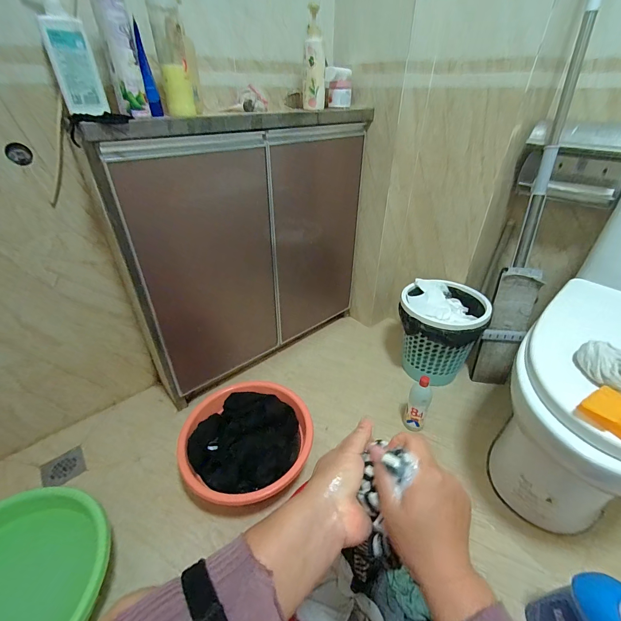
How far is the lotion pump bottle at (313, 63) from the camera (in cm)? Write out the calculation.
Endpoints: (314, 2), (313, 110)
True size ≈ 28.6 cm
Apparent size = sqrt((314 - 313)^2 + (110 - 2)^2) = 108 px
Focal length ≈ 320 px
Distance from the camera = focal length * true size / apparent size = 320 * 28.6 / 108 = 84.7 cm
